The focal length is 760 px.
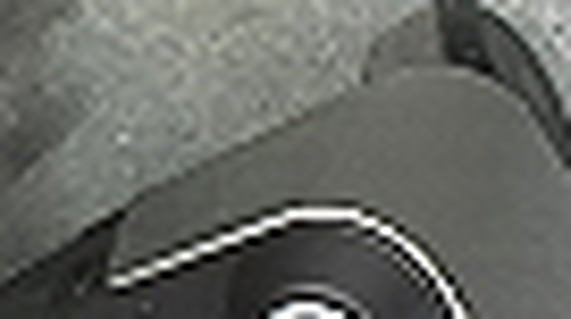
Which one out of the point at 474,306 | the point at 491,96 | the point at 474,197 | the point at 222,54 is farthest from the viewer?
the point at 222,54

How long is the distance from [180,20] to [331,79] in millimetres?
131

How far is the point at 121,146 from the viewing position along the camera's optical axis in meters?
0.66

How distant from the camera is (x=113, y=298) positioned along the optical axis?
1.123ft

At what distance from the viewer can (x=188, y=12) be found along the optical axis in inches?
22.75

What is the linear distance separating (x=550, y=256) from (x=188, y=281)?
0.14 metres

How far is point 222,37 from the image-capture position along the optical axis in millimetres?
574

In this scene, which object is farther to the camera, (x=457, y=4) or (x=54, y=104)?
(x=54, y=104)

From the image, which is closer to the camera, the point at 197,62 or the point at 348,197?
the point at 348,197

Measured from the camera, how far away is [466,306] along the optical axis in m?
0.25

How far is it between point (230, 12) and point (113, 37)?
0.12 meters

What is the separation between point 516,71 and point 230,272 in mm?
208

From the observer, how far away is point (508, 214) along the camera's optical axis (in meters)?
0.29

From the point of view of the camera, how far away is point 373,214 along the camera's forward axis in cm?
26.3

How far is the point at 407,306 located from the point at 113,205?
47.4 cm

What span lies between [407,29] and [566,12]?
0.11m

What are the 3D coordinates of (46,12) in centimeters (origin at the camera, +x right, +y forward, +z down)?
(-20.4, 64.1, -12.6)

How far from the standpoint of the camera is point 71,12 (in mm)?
629

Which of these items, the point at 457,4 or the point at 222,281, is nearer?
the point at 222,281

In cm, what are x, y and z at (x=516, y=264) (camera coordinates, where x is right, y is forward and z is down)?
(8.5, 28.2, 3.8)

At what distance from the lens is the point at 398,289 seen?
0.26 m

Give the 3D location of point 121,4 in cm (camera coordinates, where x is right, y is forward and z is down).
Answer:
(-13.1, 60.2, -12.5)

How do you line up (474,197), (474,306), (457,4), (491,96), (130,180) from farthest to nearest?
(130,180), (457,4), (491,96), (474,197), (474,306)
